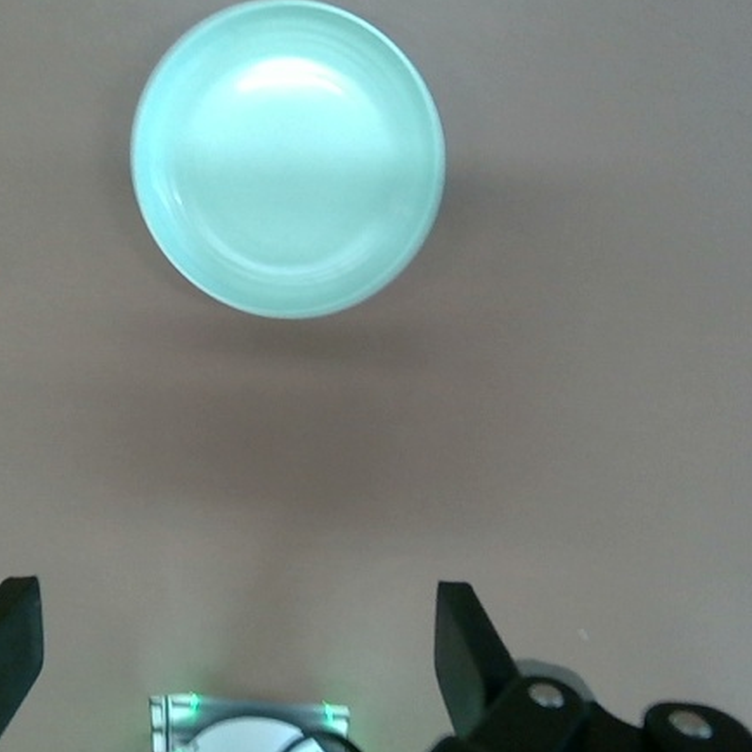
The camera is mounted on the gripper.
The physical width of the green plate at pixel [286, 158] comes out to 20.1cm.
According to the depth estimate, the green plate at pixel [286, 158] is 44.7cm from the camera.
